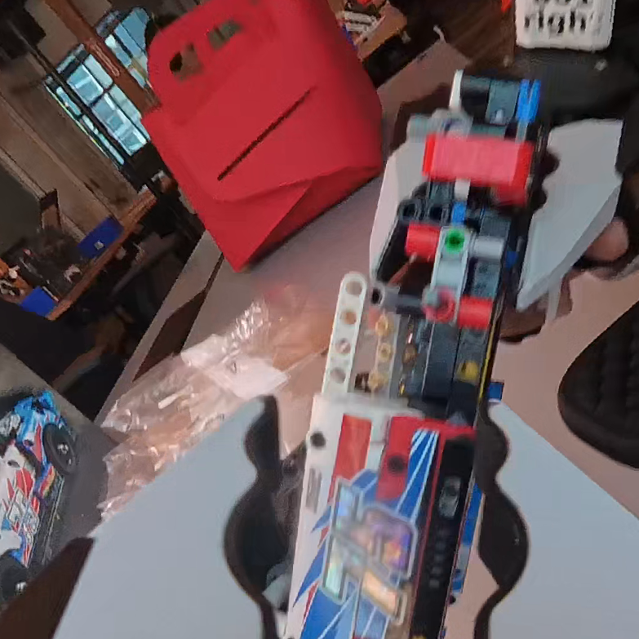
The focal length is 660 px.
From the viewpoint of this photo, point 303,13 is 99.9 cm away.
Looking through the camera, point 425,441 is about 16.2 cm away.
The camera depth at point 294,87 is 100.4 cm.
In this image, the depth of point 569,391 is roughly 38.3 cm.
